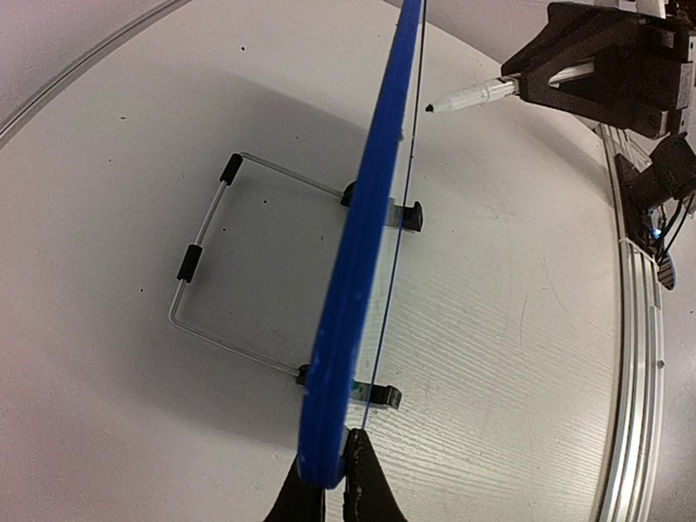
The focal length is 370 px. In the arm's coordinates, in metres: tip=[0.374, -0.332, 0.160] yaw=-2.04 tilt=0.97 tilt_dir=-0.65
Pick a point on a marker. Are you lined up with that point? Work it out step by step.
Marker: pixel (494, 89)
Going straight down, the gripper lands at: (281, 439)
Gap right in the image ≈ 0.064 m
Gap up in the image ≈ 0.135 m
Image right, in the arm's axes = (cos(yaw), sin(yaw)) = (cos(-2.04), sin(-2.04)) = (-0.452, -0.892)
Image up, in the arm's axes = (-sin(yaw), cos(yaw)) = (0.892, -0.452)
Move = gap right * image right + gap up * image up = 0.064 * (-0.452, -0.892) + 0.135 * (0.892, -0.452) = (0.091, -0.118) m
New position = tip + move = (0.374, -0.332) + (0.091, -0.118) = (0.465, -0.450) m
Distance to move = sqrt(0.091^2 + (-0.118)^2) = 0.149 m
Lined up (within 0.02 m)? 0.149 >= 0.02, so no
